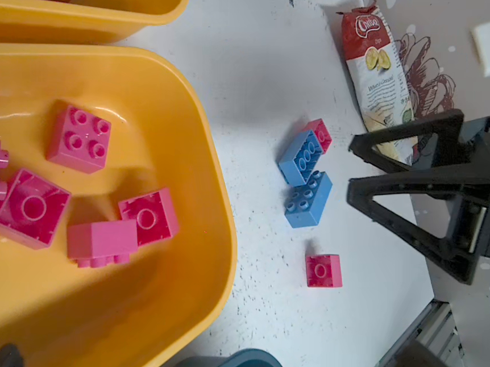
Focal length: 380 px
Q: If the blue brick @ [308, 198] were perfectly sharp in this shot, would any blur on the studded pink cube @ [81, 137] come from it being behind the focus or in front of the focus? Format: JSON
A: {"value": "in front of the focus"}
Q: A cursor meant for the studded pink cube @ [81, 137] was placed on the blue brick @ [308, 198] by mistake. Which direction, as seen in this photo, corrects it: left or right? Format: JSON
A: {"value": "left"}
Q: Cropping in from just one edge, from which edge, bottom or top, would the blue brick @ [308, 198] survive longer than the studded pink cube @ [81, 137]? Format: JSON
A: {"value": "top"}
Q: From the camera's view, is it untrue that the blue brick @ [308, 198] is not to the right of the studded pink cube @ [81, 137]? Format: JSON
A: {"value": "yes"}
